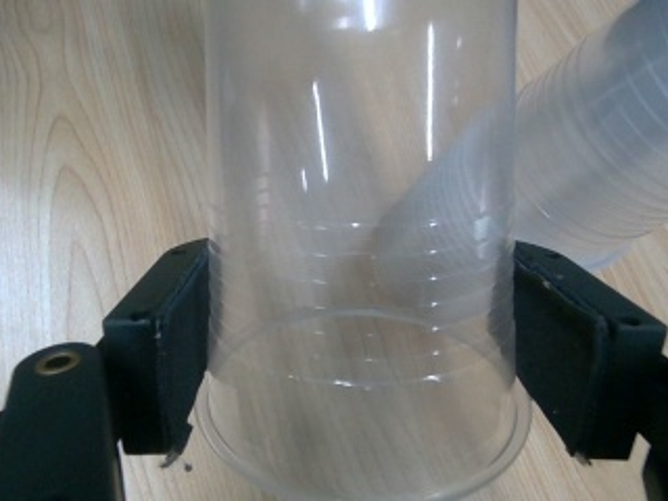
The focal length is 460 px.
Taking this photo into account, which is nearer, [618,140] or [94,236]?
[618,140]

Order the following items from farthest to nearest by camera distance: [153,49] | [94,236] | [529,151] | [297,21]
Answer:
[153,49]
[94,236]
[529,151]
[297,21]

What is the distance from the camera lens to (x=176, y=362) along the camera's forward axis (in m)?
0.075

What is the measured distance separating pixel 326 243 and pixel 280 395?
1.20 inches

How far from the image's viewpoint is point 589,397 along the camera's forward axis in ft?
0.243

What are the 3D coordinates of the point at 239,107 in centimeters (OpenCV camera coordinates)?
(-1.8, -2.8, 8.7)

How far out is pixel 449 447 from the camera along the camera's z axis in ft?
0.291

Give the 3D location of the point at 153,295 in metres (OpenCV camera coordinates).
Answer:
(-0.031, 0.008, 0.077)

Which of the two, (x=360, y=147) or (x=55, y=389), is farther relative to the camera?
(x=360, y=147)

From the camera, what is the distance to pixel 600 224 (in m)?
0.135

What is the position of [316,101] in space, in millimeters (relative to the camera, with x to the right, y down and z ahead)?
(-3, -27, 83)

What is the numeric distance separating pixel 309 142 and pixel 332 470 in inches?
2.41

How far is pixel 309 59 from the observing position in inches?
3.23

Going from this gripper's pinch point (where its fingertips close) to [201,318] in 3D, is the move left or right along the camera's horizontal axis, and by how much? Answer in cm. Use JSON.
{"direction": "left", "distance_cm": 3.0}

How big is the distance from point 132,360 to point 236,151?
4.3cm

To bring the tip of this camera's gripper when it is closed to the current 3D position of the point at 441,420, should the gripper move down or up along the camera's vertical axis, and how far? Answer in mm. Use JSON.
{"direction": "down", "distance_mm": 27}

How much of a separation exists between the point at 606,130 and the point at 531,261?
4.9cm

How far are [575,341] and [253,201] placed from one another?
61 millimetres

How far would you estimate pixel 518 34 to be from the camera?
0.337m

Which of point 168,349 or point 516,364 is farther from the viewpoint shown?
point 516,364

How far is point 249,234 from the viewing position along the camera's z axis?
0.088 meters

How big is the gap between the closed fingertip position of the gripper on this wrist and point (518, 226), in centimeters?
6.8

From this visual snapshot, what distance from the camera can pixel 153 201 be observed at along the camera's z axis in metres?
0.213

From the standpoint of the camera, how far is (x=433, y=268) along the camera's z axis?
0.088m

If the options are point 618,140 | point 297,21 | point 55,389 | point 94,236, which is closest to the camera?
point 55,389

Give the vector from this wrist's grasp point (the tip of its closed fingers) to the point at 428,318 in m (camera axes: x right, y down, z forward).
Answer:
(0.015, 0.007, -0.025)

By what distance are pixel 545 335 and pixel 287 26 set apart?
74mm
